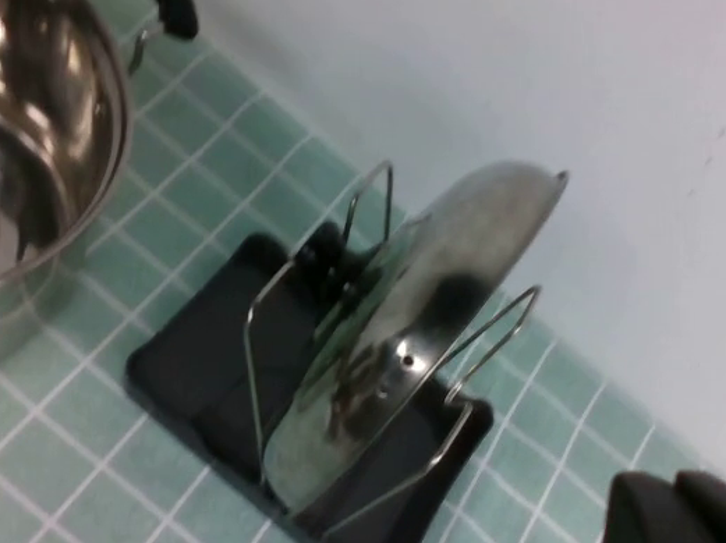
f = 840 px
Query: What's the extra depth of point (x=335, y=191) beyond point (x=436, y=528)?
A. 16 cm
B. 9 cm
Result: B
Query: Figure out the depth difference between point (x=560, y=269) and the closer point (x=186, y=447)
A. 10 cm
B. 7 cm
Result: A
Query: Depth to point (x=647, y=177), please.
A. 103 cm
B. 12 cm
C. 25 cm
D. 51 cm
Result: D
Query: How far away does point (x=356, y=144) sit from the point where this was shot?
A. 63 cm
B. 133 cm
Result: A
